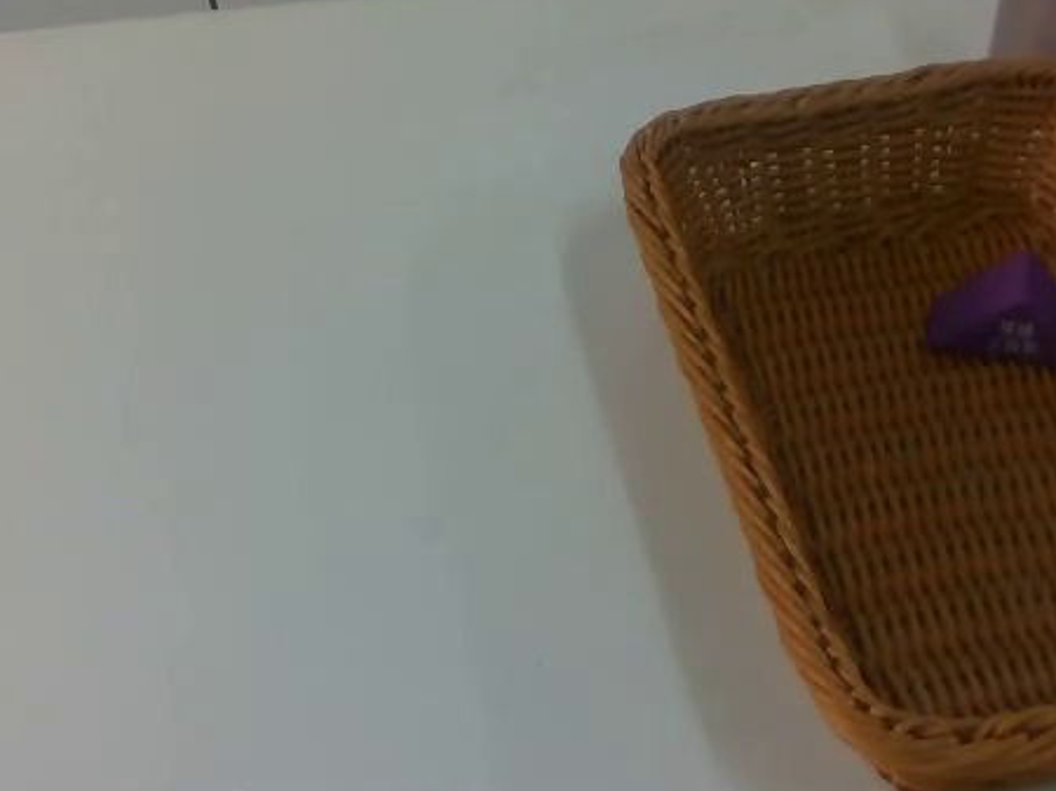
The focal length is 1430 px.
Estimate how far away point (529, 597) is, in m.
0.499
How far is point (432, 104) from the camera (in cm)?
70.0
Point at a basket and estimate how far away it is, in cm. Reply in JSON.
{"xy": [749, 505], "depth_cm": 44.5}
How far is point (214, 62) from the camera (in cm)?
73.4
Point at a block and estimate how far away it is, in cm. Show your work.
Position in the image: (1012, 315)
Edges: (1007, 362), (1021, 255)
Apparent span = √((1021 − 1007)² + (362 − 255)²) = 108 px
Real span ≈ 4.0 cm
Distance = focal length × real span ÷ apparent span = 1430 × 4.0 ÷ 108 = 53.0 cm
